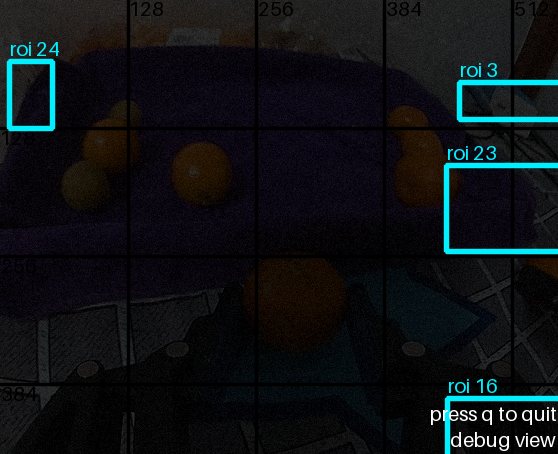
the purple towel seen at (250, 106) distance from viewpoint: 233 millimeters.
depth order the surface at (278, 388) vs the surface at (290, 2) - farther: The surface at (290, 2).
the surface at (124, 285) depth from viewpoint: 114 millimeters.
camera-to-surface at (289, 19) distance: 308 millimeters.
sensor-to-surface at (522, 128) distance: 353 millimeters.
